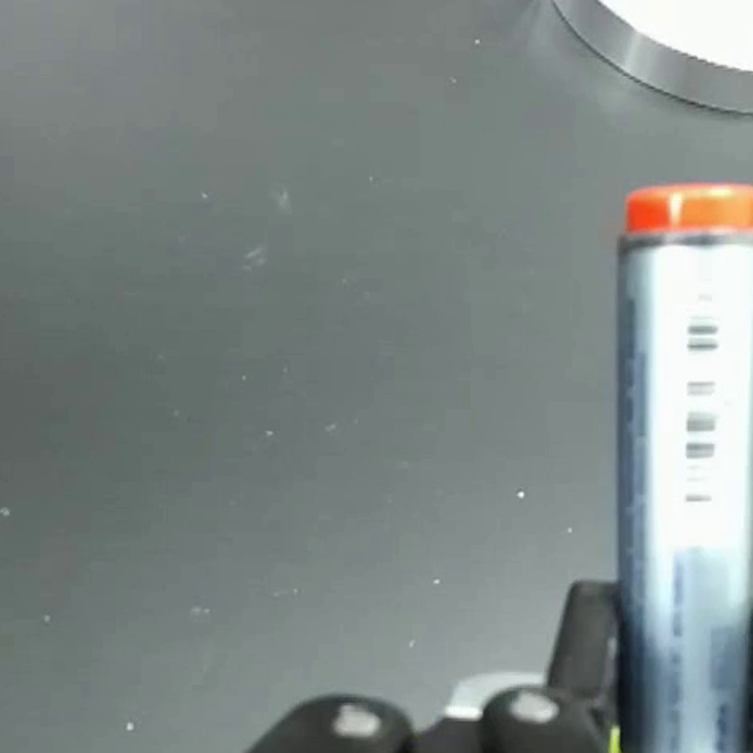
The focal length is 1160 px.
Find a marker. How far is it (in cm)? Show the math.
Pixel: (693, 248)
Edge pixels: (620, 542), (749, 542)
Size in pixels = 749 - 620 = 129 px
Physical size: about 1.7 cm
Distance from the camera = focal length * physical size / size in pixels = 1160 * 1.7 / 129 = 15.3 cm
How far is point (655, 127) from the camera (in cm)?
43.2
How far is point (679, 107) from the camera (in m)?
0.441
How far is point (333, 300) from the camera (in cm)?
36.2
